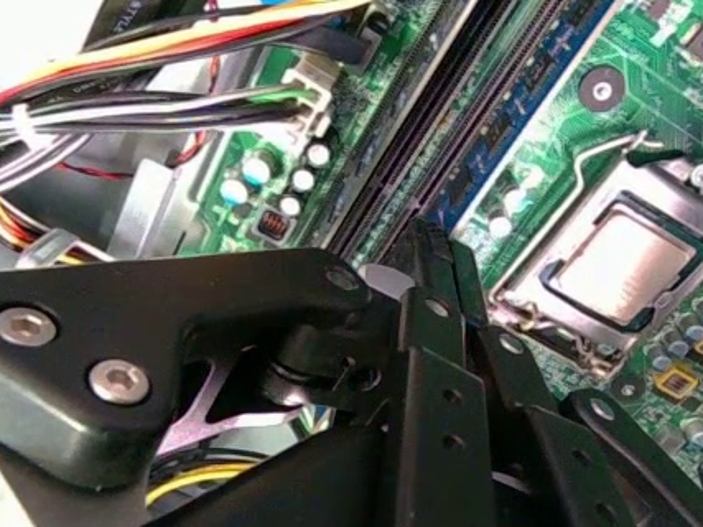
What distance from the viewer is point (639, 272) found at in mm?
192

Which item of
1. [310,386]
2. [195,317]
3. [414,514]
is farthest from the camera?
[310,386]

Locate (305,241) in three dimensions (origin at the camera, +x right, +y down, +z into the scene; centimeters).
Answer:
(-1.4, -0.6, 19.6)

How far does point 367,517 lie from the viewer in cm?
7.5

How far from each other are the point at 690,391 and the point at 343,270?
158mm

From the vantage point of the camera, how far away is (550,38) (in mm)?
166

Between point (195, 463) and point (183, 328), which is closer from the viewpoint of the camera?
point (183, 328)

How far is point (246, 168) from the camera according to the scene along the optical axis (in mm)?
188

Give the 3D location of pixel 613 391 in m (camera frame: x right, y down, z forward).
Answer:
(0.091, 0.044, 0.221)

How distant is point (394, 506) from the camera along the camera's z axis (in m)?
0.072

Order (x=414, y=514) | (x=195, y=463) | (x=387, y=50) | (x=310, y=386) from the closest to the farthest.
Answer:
(x=414, y=514) → (x=310, y=386) → (x=387, y=50) → (x=195, y=463)

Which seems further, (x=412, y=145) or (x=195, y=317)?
(x=412, y=145)

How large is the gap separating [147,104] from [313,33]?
37mm

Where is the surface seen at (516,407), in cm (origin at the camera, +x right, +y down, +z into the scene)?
(2.8, 2.4, 10.7)

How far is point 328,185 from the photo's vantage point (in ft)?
0.609

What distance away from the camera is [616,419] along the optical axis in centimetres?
12.0

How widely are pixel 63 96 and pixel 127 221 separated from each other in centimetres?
8.3

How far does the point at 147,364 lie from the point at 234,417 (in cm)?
3.8

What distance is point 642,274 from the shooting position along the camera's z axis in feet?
0.629

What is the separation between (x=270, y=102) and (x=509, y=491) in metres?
0.100

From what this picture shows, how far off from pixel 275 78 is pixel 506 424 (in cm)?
11.1

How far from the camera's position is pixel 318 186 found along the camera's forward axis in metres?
0.187

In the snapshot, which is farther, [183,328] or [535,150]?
[535,150]
